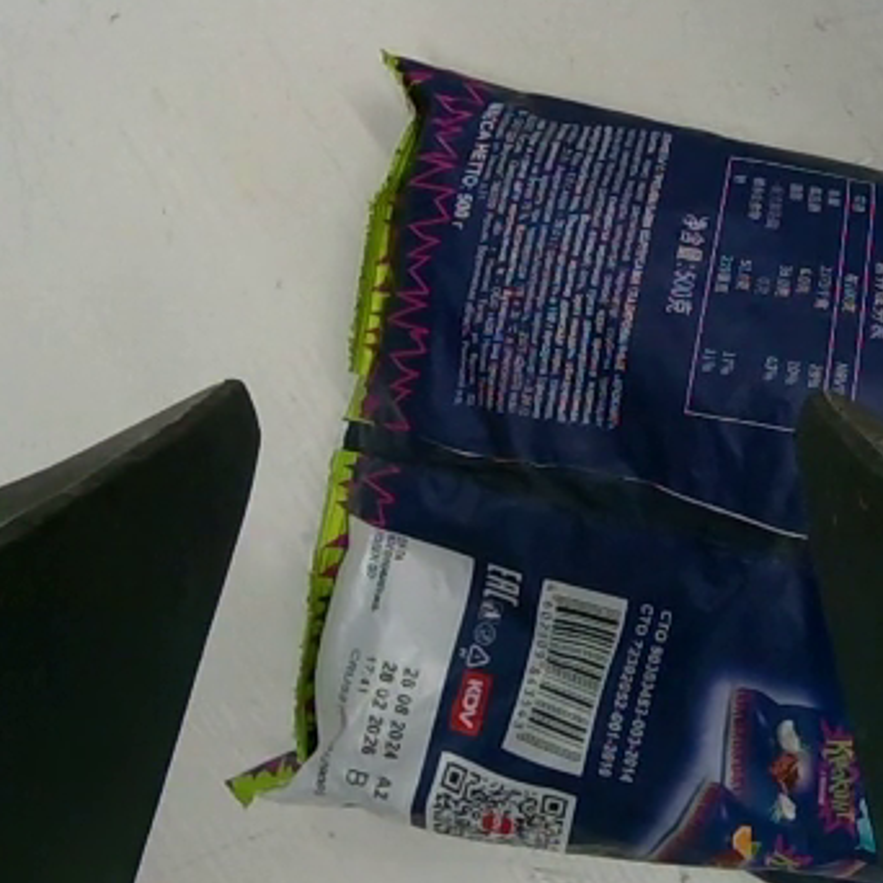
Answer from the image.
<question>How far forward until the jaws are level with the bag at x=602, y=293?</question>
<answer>Something like 0.061 m.</answer>
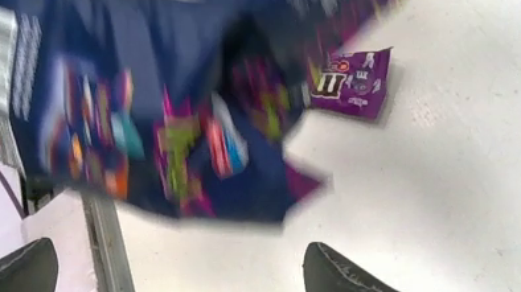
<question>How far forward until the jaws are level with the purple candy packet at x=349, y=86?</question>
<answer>Something like 0.270 m.</answer>
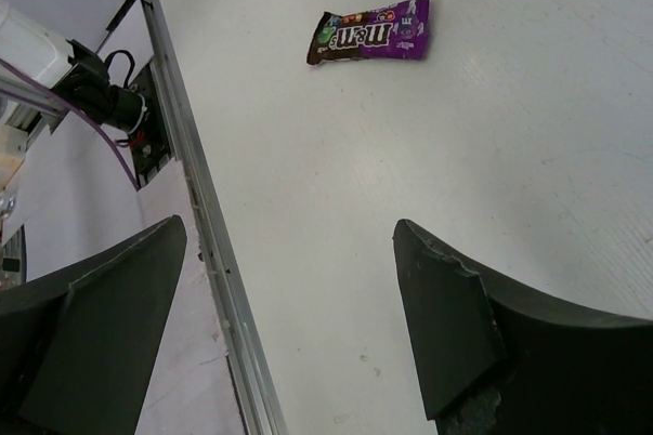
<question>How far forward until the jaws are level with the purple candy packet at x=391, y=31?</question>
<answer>Something like 0.280 m.</answer>
